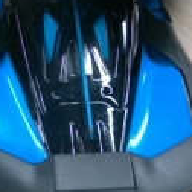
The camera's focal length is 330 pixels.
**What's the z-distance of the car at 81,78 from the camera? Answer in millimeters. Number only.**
76

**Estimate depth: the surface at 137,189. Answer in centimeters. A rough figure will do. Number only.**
6

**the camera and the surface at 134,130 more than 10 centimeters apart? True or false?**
false

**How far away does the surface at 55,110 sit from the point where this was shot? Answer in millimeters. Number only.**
73

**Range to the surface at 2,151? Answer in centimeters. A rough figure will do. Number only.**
6

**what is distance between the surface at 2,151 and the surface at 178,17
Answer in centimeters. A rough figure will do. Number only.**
10

